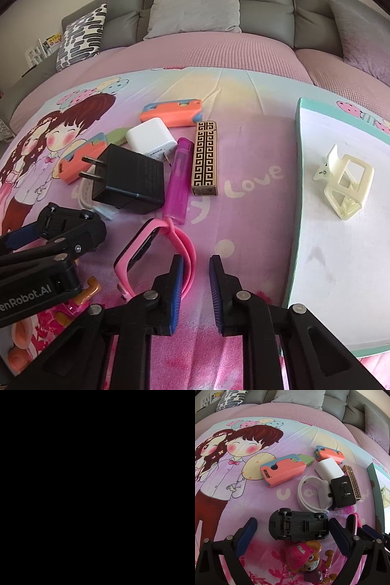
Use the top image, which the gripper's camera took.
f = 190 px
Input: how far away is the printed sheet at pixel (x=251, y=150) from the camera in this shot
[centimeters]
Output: Somewhere near 16.4 centimeters.
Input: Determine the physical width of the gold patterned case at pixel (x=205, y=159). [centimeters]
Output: I'd estimate 2.0 centimeters.
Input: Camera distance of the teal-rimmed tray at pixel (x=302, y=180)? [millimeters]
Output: Approximately 109 millimeters.
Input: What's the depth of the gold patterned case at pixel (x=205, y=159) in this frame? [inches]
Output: About 5.9 inches.
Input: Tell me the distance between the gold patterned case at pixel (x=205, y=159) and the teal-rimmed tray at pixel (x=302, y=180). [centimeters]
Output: My estimate is 8.0 centimeters.
